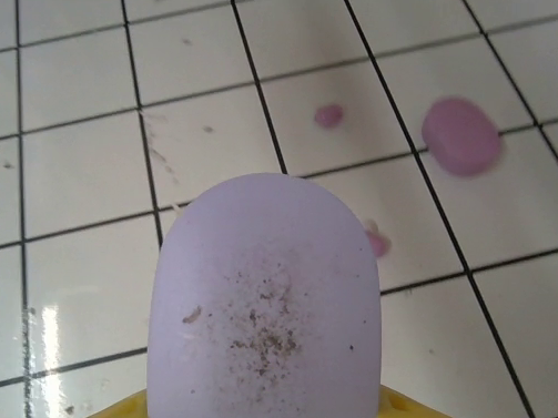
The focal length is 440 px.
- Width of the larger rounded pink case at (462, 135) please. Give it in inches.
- The larger rounded pink case at (462, 135): about 2.4 inches.
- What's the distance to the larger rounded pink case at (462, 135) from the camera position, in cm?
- 30.7 centimeters from the camera.
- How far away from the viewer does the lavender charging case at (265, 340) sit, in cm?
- About 7.1 centimeters.
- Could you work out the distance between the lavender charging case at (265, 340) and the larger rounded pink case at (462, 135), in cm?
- That's roughly 29.4 centimeters.
